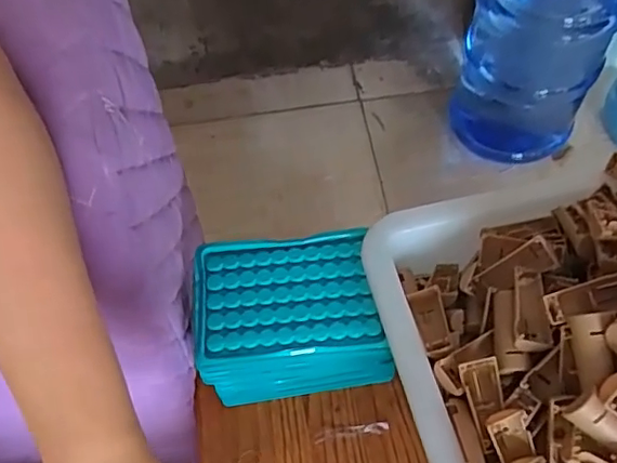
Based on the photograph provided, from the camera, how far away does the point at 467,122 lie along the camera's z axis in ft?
4.338

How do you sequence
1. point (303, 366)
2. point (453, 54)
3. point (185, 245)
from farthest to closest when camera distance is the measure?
point (453, 54)
point (185, 245)
point (303, 366)

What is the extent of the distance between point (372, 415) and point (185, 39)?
3.998 ft

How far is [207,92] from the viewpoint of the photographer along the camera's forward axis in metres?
1.385

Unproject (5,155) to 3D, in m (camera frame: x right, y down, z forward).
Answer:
(-0.135, -0.033, 0.279)

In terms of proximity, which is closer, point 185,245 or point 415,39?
point 185,245

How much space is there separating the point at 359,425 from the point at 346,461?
1.10 inches

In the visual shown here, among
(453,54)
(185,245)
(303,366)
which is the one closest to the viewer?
(303,366)

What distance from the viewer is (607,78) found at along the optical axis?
1.287m

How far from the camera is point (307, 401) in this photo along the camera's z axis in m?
0.463

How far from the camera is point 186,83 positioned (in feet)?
4.638

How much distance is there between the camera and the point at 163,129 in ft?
1.552

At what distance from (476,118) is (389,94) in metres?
0.188

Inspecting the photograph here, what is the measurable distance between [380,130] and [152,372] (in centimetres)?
97.8

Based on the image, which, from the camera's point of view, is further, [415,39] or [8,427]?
[415,39]

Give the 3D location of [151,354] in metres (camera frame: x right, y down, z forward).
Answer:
(-0.101, 0.079, 0.386)

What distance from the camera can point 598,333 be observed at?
30.7 centimetres

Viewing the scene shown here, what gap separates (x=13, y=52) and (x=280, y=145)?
100.0 cm

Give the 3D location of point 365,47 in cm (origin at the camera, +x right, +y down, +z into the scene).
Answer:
(12.0, -38.6, 139.2)

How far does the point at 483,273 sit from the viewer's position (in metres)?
0.376

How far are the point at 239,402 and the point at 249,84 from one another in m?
1.039

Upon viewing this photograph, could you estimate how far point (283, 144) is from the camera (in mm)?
1305
